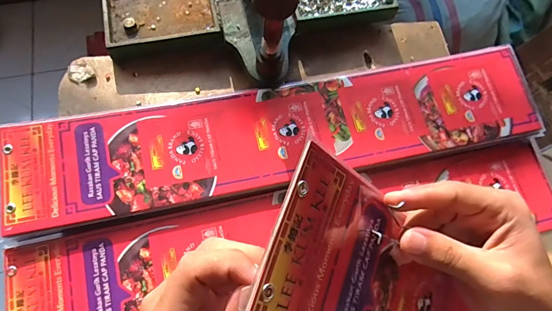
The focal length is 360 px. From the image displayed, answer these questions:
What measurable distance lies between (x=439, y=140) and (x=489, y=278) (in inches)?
8.62

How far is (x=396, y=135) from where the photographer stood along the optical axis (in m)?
0.41

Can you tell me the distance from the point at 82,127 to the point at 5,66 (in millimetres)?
1211

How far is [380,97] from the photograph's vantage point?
1.376 ft

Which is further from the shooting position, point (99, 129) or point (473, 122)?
point (473, 122)

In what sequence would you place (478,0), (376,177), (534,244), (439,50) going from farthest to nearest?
1. (478,0)
2. (439,50)
3. (376,177)
4. (534,244)

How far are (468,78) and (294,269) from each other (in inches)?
14.33

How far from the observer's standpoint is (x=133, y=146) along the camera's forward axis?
363 mm

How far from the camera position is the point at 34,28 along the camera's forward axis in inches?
52.72

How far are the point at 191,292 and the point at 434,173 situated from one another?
0.33 m

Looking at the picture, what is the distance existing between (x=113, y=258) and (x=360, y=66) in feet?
1.18

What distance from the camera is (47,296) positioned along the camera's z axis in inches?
12.50

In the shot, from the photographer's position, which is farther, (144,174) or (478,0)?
(478,0)

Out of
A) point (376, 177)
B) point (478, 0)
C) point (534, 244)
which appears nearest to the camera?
point (534, 244)

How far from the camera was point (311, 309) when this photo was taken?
0.654 feet

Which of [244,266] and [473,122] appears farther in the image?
[473,122]

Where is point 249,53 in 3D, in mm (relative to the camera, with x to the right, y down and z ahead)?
(-30, -115, 411)

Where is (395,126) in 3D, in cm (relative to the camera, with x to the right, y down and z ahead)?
(13.3, -3.2, 41.1)

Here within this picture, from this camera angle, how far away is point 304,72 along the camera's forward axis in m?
0.45

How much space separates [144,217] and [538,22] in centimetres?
151.1

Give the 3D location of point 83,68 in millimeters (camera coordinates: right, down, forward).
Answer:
(-226, -102, 418)

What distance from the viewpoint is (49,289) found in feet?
1.05

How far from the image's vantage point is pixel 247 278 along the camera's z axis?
17.7cm
